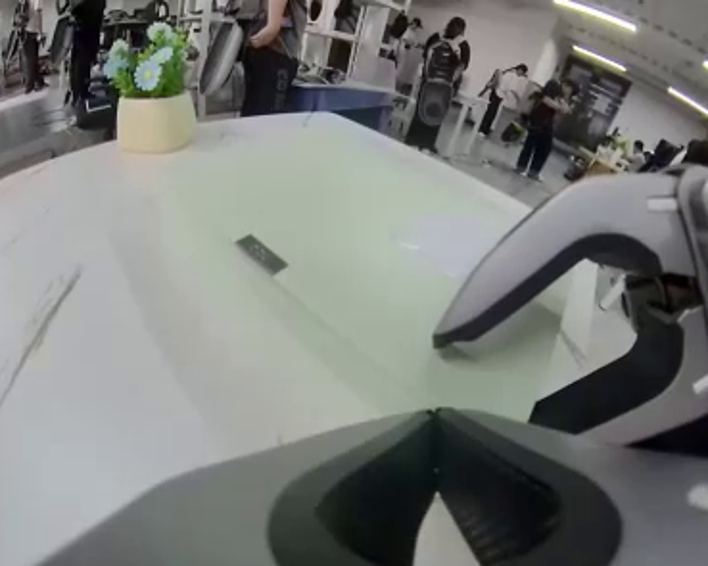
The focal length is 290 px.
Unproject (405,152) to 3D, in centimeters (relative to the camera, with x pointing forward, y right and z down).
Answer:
(55.5, 9.9, -27.0)

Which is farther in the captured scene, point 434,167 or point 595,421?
point 434,167

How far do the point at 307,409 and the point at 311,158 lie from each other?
0.393 m

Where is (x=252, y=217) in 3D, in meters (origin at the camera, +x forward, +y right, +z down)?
(0.301, -0.108, -0.067)

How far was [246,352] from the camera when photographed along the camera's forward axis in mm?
190

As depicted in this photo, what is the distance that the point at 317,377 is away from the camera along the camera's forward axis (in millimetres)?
183

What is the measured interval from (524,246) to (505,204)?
0.422m

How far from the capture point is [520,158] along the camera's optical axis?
326.4 centimetres

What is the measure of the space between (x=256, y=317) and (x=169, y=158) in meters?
0.330

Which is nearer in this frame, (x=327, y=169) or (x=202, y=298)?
(x=202, y=298)

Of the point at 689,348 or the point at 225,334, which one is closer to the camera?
the point at 689,348

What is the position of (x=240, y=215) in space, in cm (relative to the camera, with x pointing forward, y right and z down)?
(30.2, -12.0, -6.9)

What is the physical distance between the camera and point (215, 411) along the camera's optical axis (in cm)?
15.9

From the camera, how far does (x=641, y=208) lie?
0.065 m

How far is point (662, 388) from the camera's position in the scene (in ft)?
0.218

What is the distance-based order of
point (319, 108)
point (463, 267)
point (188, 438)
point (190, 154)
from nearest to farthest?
point (188, 438) < point (463, 267) < point (190, 154) < point (319, 108)

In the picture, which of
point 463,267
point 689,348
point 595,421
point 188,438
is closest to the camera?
point 689,348

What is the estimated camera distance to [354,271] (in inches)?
10.27

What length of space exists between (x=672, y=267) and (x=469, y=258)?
0.799 ft

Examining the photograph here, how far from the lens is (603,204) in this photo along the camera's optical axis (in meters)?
0.073

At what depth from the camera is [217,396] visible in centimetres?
16.5

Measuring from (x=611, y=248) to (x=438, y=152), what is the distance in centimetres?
362.9

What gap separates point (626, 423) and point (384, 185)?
0.397 meters
